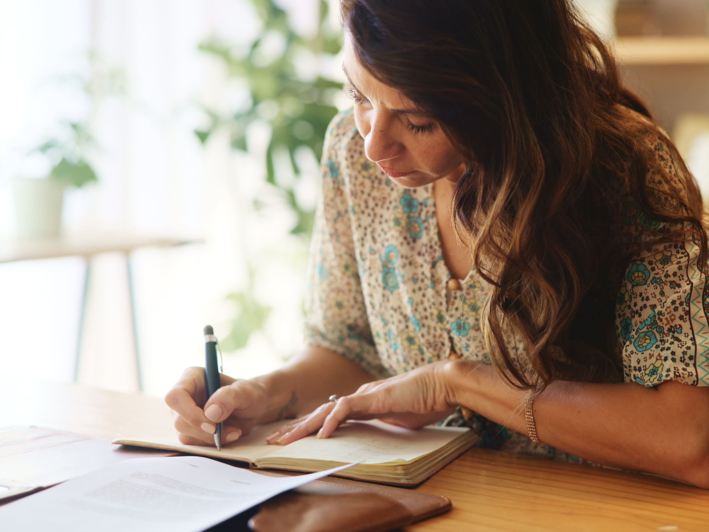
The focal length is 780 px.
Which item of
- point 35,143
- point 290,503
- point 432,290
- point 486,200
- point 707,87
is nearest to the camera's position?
point 290,503

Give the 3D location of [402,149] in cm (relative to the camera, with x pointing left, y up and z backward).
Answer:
(-6, 14, -97)

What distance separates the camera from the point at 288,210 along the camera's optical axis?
275 centimetres

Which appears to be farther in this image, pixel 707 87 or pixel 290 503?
pixel 707 87

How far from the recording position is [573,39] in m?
0.97

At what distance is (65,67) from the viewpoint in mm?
2372

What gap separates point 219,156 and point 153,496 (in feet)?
7.51

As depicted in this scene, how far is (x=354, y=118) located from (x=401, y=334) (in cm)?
37

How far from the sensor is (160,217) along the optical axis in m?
2.83

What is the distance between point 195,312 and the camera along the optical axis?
2952 millimetres

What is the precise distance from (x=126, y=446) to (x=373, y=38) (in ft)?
1.86

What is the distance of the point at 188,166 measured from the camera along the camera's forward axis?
2896 millimetres

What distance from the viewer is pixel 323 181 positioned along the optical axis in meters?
1.33

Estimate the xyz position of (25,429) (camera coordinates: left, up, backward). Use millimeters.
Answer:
(424, -210, -1028)

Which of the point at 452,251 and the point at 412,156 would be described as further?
the point at 452,251

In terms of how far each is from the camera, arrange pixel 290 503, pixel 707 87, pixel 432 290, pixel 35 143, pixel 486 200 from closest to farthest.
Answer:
pixel 290 503 < pixel 486 200 < pixel 432 290 < pixel 35 143 < pixel 707 87

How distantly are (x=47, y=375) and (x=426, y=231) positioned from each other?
5.36ft

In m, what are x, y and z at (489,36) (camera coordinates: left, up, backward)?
(-0.15, 0.26, -0.89)

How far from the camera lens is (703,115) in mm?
2615

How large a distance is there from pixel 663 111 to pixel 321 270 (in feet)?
4.59

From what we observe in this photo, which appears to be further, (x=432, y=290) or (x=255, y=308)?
(x=255, y=308)

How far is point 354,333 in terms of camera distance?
1.34 m

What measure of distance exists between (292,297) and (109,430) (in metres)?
2.03
